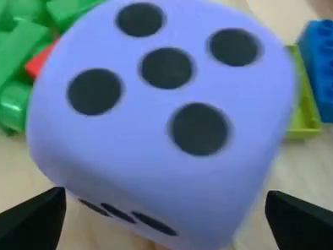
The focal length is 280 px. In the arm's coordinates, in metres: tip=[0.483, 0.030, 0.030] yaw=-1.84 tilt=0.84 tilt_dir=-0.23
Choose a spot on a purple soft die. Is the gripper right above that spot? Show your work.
Purple soft die: at (157, 118)
Going straight down, the gripper lands at: (168, 199)
Error right in the picture ~ -0.004 m
Error up in the picture ~ 0.010 m
Picture right, in the arm's axes = (cos(yaw), sin(yaw)) = (cos(-1.84), sin(-1.84)) = (-0.266, -0.964)
Picture up, in the arm's axes = (-sin(yaw), cos(yaw)) = (0.964, -0.266)
Move = error right * picture right + error up * picture up = -0.004 * (-0.266, -0.964) + 0.010 * (0.964, -0.266) = (0.011, 0.001) m
Target = tip + move = (0.483, 0.030) + (0.011, 0.001) = (0.494, 0.031) m
Length of the move = sqrt(0.011**2 + 0.001**2) = 0.011 m
Lined up (within 0.02 m)? 0.011 < 0.02, so yes
